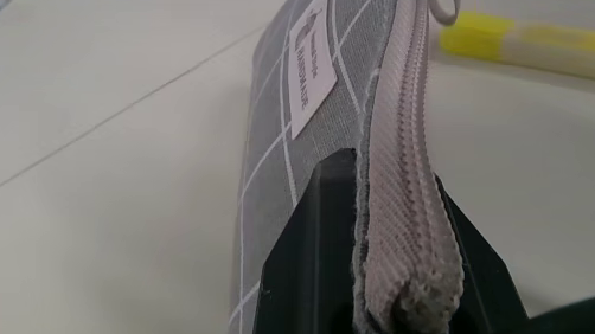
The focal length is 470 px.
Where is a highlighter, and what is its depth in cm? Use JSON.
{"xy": [554, 53], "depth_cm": 22.2}
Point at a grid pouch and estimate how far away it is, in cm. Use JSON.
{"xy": [333, 63], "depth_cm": 12.7}
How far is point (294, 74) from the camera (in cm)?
14.8
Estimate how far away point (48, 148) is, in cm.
26.5
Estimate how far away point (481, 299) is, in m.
0.061
